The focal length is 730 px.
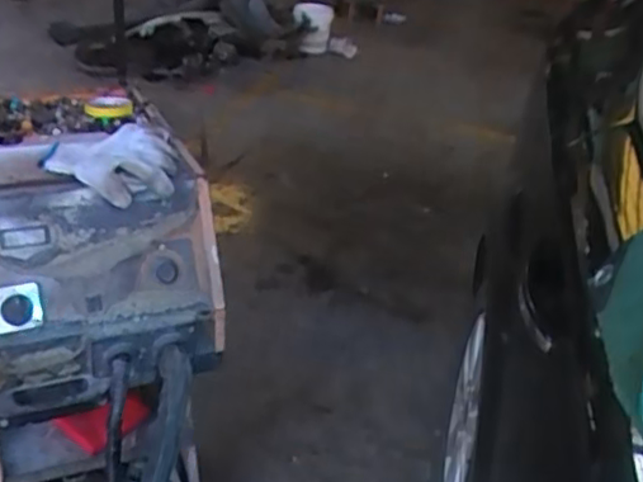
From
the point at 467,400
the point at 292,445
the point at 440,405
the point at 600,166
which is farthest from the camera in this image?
the point at 600,166

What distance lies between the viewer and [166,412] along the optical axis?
1.057m

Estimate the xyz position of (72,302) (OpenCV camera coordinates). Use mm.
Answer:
(-347, 86, 1016)

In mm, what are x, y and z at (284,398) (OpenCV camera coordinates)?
(-99, 425, 1975)

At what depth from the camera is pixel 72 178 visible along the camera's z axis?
1003 millimetres

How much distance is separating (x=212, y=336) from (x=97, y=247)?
22.0 centimetres

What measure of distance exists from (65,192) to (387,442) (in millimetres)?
1107

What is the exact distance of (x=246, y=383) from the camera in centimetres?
199.3

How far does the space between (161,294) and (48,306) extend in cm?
15.5

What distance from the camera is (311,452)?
1748 mm

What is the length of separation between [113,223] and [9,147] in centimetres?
18.5

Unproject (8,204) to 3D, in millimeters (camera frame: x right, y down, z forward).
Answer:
(-427, -49, 991)

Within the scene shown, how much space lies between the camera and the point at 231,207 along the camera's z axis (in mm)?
2766

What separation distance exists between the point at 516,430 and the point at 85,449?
32.05 inches

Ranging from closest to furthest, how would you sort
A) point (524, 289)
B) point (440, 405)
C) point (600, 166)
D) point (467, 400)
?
point (524, 289), point (467, 400), point (440, 405), point (600, 166)

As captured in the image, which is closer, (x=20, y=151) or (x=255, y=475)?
(x=20, y=151)

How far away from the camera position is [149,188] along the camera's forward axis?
1035mm

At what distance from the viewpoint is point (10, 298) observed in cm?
96.6

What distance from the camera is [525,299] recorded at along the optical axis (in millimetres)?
969

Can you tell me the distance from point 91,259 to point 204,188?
0.629ft

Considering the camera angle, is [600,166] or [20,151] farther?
[600,166]

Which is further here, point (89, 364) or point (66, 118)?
point (66, 118)

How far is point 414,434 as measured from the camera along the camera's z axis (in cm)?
189.0
